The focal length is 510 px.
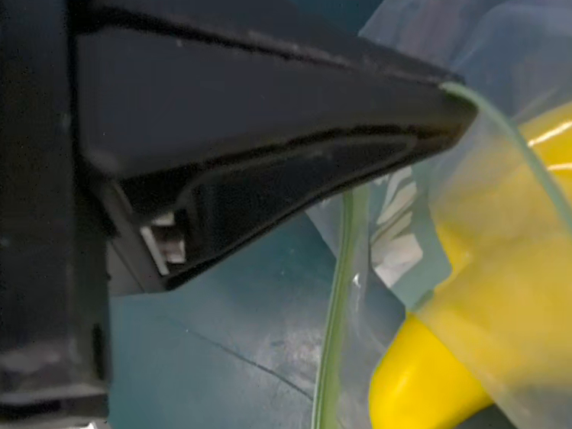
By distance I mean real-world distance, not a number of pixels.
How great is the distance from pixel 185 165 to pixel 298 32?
0.027 m

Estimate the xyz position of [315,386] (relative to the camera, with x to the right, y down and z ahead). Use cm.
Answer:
(1.1, 6.1, 18.7)

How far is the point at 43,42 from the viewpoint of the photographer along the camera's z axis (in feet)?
0.235

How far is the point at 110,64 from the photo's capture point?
7.5 cm

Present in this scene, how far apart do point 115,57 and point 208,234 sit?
0.050 m

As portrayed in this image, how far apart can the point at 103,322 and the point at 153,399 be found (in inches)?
6.82

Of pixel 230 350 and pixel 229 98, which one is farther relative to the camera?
pixel 230 350

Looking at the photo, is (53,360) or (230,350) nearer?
(53,360)

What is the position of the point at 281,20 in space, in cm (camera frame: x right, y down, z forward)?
(-0.1, -2.8, 8.6)

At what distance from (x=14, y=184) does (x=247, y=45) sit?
0.041 meters

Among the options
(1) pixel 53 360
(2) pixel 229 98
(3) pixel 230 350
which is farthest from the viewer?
(3) pixel 230 350

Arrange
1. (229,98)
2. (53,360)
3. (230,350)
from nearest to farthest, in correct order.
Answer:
1. (53,360)
2. (229,98)
3. (230,350)

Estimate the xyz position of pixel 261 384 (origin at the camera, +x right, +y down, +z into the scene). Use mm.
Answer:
(-10, 64, 200)

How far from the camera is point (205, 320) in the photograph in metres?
0.221

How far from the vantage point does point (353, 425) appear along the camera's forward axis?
17.7cm

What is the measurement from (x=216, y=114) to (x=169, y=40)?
0.012 metres

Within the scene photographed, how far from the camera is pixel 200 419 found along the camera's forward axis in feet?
0.694

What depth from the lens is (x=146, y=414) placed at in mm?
228

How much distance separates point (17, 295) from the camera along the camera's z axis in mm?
58

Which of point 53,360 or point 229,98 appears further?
point 229,98

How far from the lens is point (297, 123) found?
3.38 inches

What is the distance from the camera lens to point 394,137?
0.340 feet
